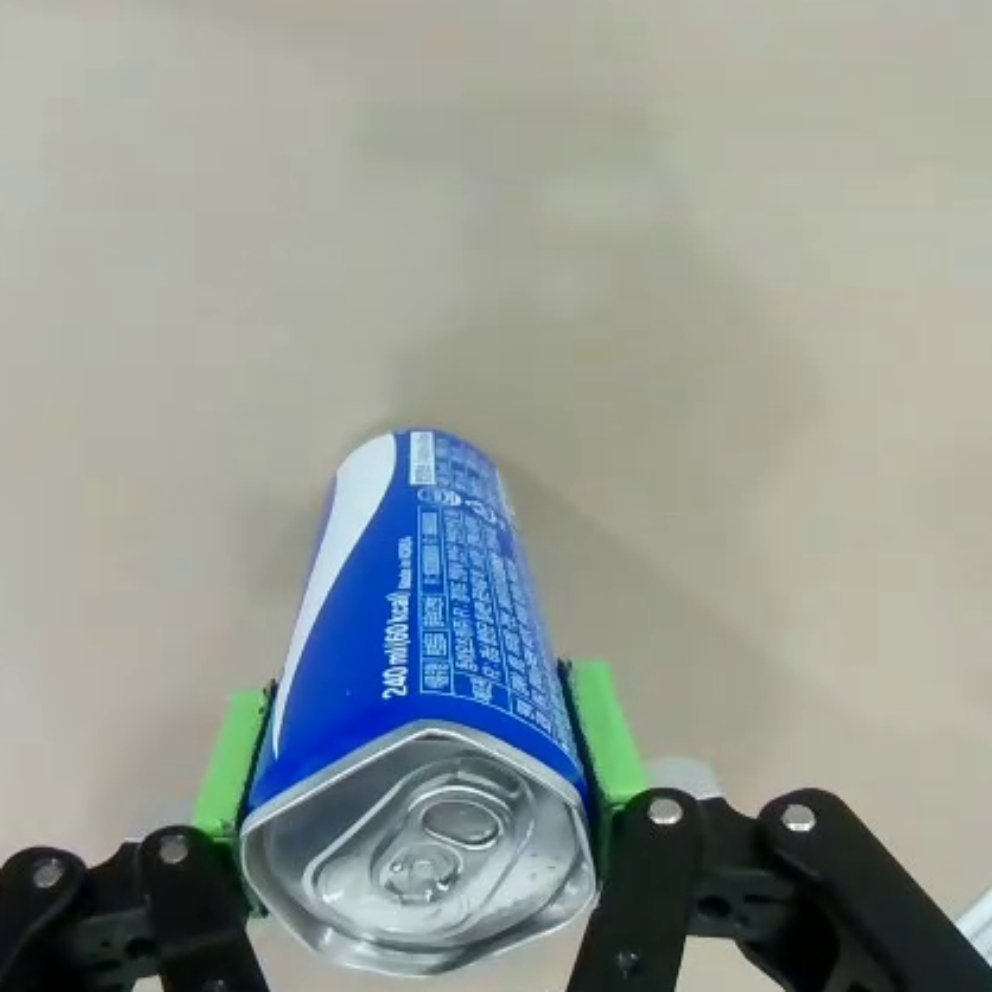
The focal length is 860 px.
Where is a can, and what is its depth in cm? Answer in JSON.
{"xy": [418, 796], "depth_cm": 10.3}
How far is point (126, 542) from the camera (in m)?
0.255
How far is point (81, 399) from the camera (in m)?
0.248
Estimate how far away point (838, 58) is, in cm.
20.9
